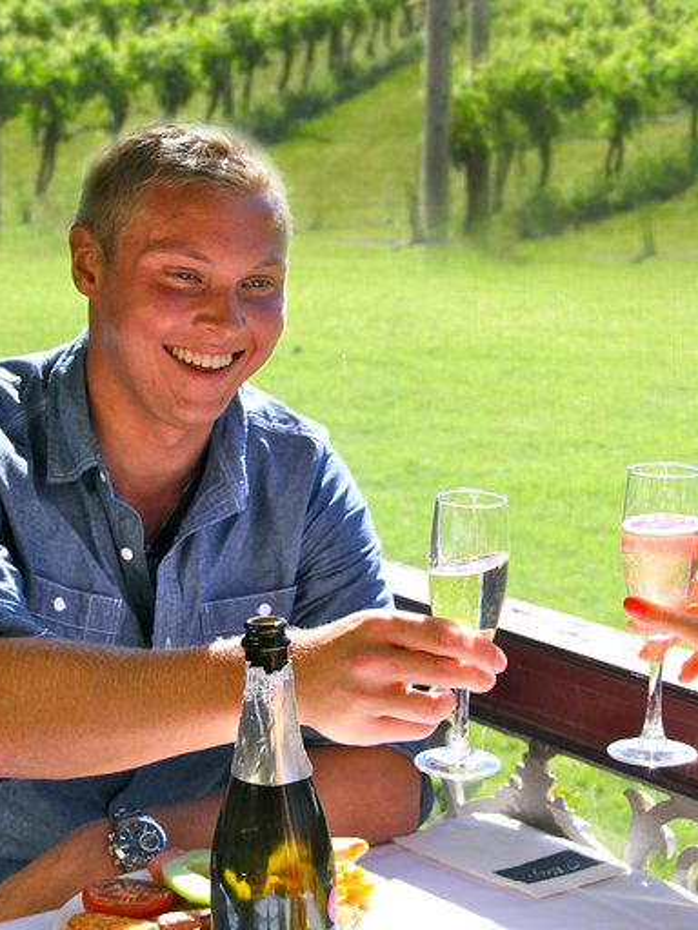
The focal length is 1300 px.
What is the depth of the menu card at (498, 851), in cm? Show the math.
Endpoints: (396, 840), (628, 871)
Actual size ≈ 25.1 cm
Size in pixels = √((628 − 396)² + (871 − 840)²) = 234 px
Depth = focal length × actual size / size in pixels = 1300 × 25.1 / 234 = 139.4 cm
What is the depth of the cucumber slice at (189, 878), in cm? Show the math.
Endpoints: (196, 849), (196, 905)
Actual size ≈ 5.0 cm
Size in pixels = 905 − 849 = 56 px
Depth = focal length × actual size / size in pixels = 1300 × 5.0 / 56 = 116.1 cm
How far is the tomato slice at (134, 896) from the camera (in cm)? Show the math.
Endpoints: (82, 892), (174, 903)
Actual size ≈ 8.0 cm
Size in pixels = √((174 − 82)² + (903 − 892)²) = 93 px
Depth = focal length × actual size / size in pixels = 1300 × 8.0 / 93 = 111.8 cm
